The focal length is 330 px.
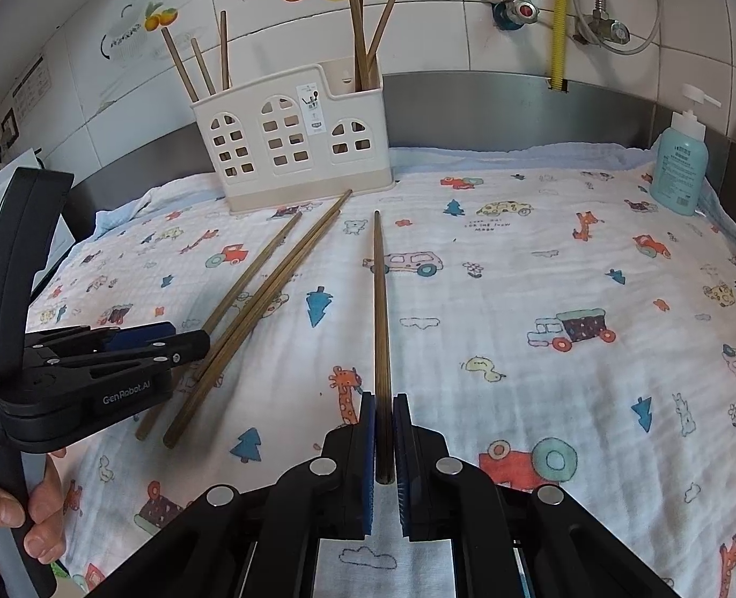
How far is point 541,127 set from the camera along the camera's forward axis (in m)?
0.369

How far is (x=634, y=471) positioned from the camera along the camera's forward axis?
0.095 m

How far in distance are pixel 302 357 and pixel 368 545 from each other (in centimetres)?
10.6

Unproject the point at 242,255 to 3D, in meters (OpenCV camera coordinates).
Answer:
(-0.112, -0.040, 0.278)

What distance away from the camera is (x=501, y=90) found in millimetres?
344

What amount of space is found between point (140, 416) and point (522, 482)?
0.703 ft

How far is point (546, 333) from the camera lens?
0.164m

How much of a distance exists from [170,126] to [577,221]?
0.574 metres

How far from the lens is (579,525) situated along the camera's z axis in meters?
0.045

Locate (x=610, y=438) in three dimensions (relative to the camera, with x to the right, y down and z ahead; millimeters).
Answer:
(111, 62, 110)

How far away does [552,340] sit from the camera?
0.160 meters

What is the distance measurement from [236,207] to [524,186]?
1.030ft

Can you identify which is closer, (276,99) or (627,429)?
(627,429)

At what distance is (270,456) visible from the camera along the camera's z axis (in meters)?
0.138

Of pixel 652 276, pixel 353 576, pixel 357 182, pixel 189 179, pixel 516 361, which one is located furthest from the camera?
pixel 189 179

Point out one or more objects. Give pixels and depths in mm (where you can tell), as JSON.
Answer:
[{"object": "darker chopstick", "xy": [381, 304], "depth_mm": 179}, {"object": "patterned white cloth", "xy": [568, 278], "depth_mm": 193}, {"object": "blue soap pump bottle", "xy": [679, 165]}]

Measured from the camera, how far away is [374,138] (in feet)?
0.966

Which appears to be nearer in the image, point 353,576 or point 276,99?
point 353,576
